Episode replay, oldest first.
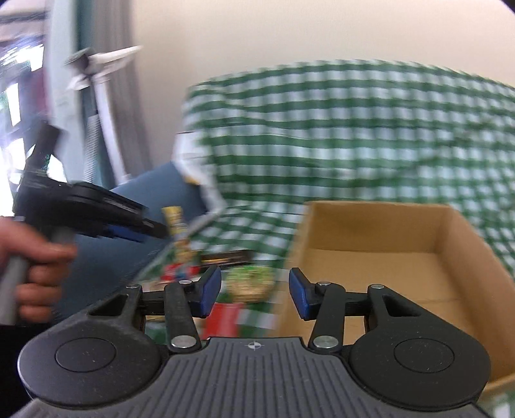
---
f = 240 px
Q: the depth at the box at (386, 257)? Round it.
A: About 0.40 metres
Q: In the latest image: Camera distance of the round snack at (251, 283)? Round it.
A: About 0.41 metres
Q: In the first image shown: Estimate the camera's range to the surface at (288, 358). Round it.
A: About 0.05 metres
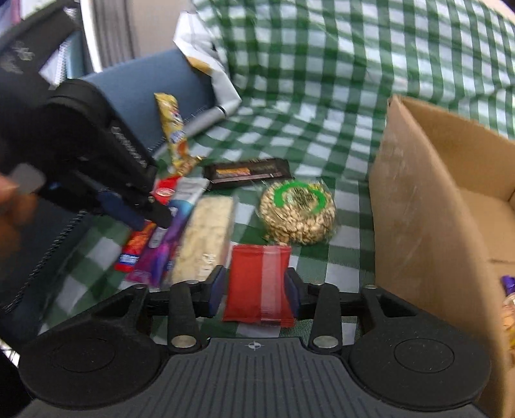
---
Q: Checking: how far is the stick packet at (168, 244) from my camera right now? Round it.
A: About 0.22 metres
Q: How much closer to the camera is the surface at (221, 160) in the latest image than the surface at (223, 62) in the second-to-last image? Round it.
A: 0.44 metres
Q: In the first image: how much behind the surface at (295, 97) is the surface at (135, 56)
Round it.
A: About 0.24 metres
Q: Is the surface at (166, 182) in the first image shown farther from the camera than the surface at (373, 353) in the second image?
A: Yes
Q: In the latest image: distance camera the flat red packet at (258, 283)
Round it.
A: About 0.20 metres
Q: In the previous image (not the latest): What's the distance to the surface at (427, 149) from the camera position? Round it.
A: About 0.52 metres
